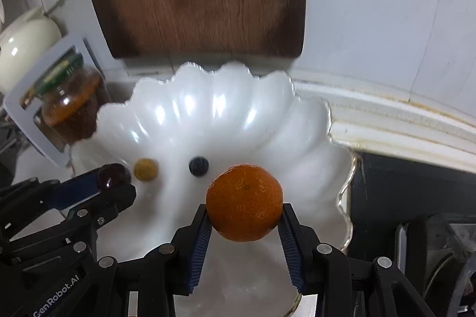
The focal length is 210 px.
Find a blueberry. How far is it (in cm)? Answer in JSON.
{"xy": [198, 166], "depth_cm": 21.8}
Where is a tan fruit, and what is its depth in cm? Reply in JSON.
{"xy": [145, 169], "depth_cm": 21.4}
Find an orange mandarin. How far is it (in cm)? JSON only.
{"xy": [244, 207], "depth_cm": 10.1}
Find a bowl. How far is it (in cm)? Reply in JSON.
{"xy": [214, 109], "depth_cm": 26.2}
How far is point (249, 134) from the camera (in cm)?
24.8
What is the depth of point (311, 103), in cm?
19.6
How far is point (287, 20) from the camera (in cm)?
16.2
